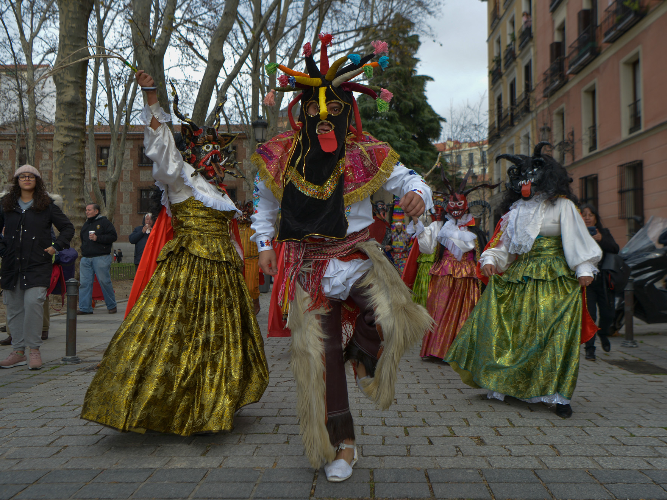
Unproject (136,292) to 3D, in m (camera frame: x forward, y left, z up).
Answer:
(3.95, 1.47, -0.32)

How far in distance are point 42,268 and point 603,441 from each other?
17.6ft

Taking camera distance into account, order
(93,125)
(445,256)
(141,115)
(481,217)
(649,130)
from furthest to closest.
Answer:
(93,125) > (649,130) > (481,217) > (445,256) > (141,115)

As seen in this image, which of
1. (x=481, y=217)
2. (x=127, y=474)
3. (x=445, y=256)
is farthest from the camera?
(x=481, y=217)

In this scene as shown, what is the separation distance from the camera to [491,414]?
160 inches

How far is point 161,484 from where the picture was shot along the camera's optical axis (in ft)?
8.93

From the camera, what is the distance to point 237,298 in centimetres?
383

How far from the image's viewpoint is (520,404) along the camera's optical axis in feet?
14.5

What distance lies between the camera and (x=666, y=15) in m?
14.0

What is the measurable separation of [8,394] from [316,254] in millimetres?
3403

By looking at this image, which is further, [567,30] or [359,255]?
[567,30]

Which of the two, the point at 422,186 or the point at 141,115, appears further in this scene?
the point at 141,115

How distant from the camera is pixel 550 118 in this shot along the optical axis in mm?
22566

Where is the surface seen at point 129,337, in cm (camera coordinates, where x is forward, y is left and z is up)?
(345, 133, -57)

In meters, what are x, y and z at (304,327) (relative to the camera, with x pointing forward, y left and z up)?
(2.89, 0.16, -0.42)

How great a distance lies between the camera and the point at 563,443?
11.1 feet

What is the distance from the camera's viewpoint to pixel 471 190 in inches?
272

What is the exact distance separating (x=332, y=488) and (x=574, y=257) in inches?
110

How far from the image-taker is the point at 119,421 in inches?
125

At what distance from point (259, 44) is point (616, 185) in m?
11.9

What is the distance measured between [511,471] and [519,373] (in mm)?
1524

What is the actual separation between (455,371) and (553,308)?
1251mm
